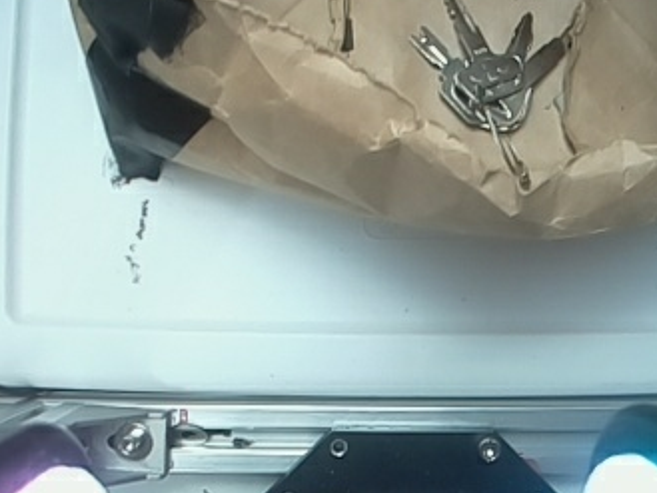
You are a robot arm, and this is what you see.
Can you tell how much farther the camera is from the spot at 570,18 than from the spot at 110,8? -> 113 mm
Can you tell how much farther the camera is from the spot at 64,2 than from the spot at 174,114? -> 89 mm
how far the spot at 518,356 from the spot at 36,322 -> 208 mm
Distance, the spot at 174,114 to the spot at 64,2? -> 134 mm
